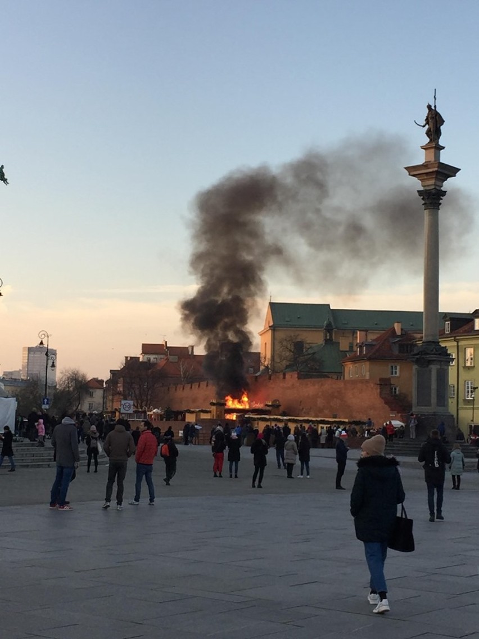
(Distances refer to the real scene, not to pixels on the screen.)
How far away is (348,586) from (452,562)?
2.71 meters

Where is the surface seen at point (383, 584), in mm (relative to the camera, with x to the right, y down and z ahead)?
(1280, 2353, 8953)

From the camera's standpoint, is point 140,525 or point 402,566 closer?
point 402,566

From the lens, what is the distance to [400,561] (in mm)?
12594

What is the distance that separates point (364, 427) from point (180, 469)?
4118 cm

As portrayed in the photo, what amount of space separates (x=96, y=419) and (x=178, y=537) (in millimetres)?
53253

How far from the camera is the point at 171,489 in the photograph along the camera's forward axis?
1017 inches

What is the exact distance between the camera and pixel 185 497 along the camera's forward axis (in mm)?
22797

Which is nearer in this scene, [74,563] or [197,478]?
[74,563]

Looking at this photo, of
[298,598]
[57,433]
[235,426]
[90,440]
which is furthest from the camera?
[235,426]

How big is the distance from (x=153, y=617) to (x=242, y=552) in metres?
4.62

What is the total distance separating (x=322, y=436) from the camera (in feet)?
230

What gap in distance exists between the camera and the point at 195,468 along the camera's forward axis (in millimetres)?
37938

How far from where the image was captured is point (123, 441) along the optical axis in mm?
18703

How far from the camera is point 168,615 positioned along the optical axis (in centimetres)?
860

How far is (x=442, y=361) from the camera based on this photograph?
51.2 m

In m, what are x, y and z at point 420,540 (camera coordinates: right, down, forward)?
(2.72, 3.31, 15.11)

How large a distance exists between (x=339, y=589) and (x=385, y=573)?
151cm

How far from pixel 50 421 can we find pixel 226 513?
3822 cm

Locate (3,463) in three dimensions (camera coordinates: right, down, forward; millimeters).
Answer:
(-7516, 4567, 32062)

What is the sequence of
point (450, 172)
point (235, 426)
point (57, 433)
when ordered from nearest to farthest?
point (57, 433) < point (450, 172) < point (235, 426)

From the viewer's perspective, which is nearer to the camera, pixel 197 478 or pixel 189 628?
pixel 189 628

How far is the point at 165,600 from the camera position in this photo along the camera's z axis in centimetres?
934
